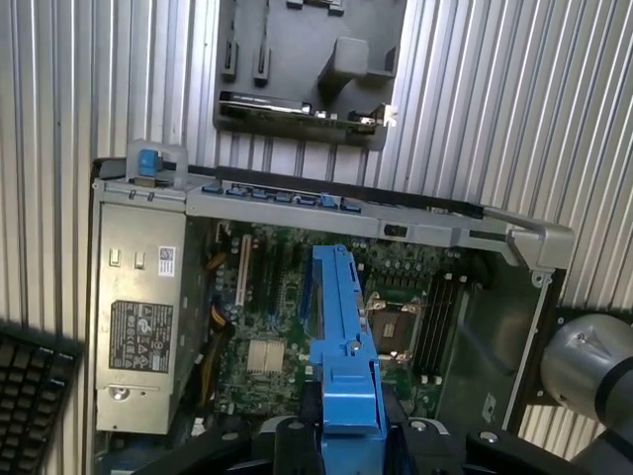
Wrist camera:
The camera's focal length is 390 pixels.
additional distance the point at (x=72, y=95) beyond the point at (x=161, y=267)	0.108m.
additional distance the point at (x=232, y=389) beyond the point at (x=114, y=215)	0.217m.
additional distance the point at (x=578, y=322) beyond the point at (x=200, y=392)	0.118m.
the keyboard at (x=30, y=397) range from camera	0.483m.
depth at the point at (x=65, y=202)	0.463m.
